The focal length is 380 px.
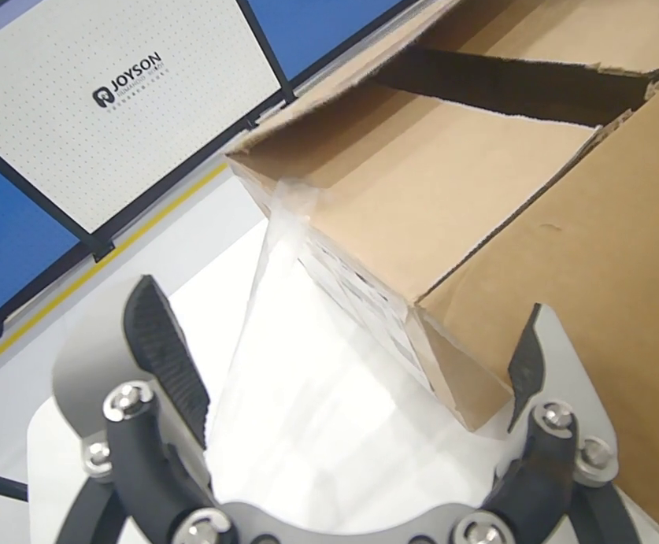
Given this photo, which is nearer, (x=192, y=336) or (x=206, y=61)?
(x=192, y=336)

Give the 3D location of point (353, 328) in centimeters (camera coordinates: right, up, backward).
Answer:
(2.4, -5.4, -35.6)

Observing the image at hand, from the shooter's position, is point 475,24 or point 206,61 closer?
point 475,24

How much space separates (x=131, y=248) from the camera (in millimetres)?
2137

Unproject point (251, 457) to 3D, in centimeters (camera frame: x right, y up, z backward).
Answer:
(-6.7, -16.0, -31.6)

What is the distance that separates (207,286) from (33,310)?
2.24m

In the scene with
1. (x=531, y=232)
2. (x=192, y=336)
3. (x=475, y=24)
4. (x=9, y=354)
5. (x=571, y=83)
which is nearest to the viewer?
(x=531, y=232)

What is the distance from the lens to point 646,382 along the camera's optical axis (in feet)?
0.39

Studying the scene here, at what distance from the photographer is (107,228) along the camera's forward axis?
2213 millimetres

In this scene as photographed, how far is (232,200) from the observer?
6.672 feet

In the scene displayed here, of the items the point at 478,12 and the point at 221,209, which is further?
the point at 221,209

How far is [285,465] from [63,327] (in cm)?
204.5

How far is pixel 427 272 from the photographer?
153 mm

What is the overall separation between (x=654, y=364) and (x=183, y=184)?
8.407 feet

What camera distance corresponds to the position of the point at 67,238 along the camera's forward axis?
211.5cm

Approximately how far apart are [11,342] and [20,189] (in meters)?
0.81

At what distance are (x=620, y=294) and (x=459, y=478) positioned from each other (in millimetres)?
173

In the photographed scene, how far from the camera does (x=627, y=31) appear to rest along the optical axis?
0.21 metres

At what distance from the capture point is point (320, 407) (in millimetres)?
319

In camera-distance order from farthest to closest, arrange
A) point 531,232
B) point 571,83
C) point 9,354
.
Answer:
1. point 9,354
2. point 571,83
3. point 531,232

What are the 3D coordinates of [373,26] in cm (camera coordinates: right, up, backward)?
(30.2, 170.6, -262.8)

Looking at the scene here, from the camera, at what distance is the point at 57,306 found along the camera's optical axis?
2041 millimetres

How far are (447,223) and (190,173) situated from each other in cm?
248.6
